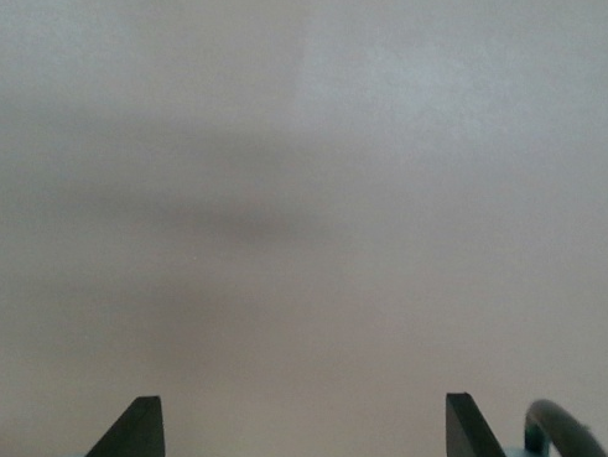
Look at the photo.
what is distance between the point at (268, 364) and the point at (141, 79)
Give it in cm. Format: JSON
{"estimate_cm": 40.3}

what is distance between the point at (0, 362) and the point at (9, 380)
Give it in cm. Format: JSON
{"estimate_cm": 3.0}

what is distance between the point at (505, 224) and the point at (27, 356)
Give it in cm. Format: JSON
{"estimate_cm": 67.7}

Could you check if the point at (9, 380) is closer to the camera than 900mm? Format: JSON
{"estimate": true}

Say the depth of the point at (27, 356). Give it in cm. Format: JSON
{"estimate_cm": 69.8}

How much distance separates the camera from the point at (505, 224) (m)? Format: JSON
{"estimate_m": 0.588}

